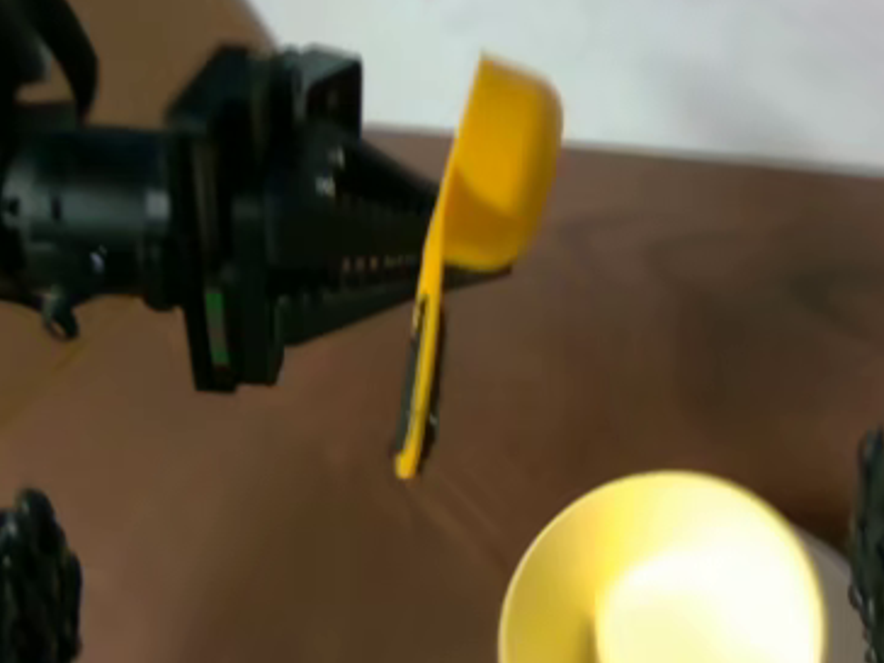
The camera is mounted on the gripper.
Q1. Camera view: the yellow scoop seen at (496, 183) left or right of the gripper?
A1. Right

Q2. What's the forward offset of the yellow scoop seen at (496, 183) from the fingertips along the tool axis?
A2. About 13.0 centimetres

